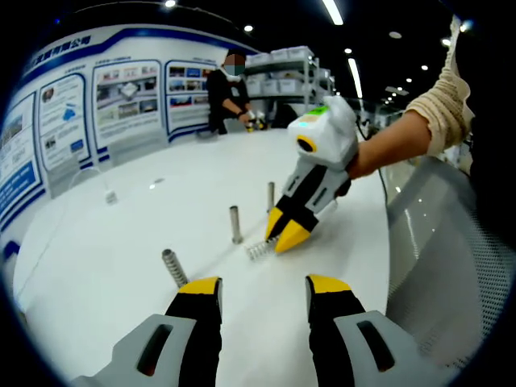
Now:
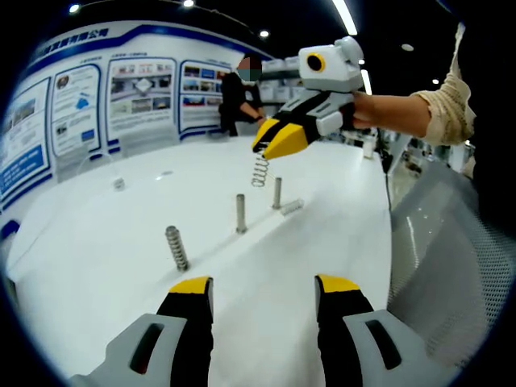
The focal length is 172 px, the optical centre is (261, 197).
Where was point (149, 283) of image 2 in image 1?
[154, 301]
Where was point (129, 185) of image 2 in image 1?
[121, 198]
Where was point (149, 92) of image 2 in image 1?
[135, 96]
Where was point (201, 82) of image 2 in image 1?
[187, 81]
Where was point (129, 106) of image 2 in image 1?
[116, 112]
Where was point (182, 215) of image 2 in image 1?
[178, 227]
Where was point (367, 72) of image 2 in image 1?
[354, 61]
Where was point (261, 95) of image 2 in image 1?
[248, 90]
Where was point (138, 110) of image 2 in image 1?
[125, 115]
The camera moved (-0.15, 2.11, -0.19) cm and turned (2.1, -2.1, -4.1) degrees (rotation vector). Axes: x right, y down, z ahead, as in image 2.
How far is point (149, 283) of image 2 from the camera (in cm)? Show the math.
Match in image 1: (154, 301)
Lens distortion: too large to triangulate
Depth by eye ~ 14.6 cm
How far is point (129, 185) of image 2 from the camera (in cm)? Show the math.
Match in image 1: (121, 198)
Lens distortion: too large to triangulate
Depth by eye ~ 39.5 cm
